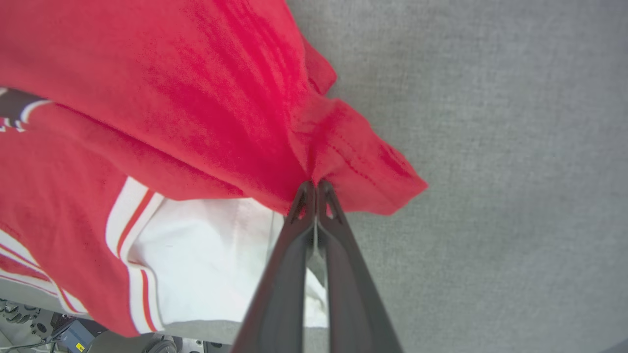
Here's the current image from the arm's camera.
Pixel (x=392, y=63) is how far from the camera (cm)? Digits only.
11.5
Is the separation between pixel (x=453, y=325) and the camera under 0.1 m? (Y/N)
N.
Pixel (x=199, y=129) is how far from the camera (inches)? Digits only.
4.8
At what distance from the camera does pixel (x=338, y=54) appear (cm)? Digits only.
11.5
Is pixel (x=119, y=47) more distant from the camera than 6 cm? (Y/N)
Y.
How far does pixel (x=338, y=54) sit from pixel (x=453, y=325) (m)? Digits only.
0.188
